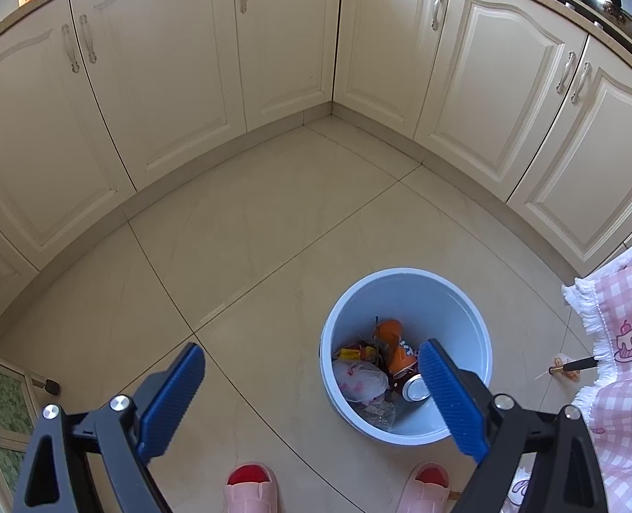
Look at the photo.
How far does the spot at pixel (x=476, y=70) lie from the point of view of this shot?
About 58.7 centimeters.
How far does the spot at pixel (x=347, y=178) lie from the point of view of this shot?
About 90.9 centimeters.
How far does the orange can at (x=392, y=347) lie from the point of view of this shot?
About 46.4 centimeters.
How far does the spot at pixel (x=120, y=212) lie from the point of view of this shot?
About 72.4 centimeters.
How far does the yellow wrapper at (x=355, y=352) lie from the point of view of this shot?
About 52.1 centimeters.
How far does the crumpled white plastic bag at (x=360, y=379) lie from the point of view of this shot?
About 44.9 centimeters.
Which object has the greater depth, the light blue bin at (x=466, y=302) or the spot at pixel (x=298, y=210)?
The spot at pixel (x=298, y=210).
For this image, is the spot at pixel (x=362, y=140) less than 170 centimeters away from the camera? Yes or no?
Yes.
